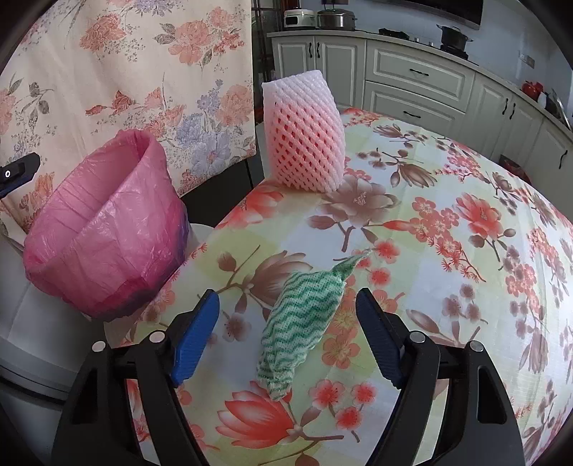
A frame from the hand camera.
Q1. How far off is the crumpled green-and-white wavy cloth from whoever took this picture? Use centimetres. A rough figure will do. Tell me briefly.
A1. From the viewpoint of this photo, the crumpled green-and-white wavy cloth is 12 centimeters away.

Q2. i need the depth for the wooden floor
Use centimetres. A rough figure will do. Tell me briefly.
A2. No wooden floor in view, so I can't say.

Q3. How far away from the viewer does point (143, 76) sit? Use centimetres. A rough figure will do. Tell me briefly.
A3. The depth of point (143, 76) is 25 centimeters.

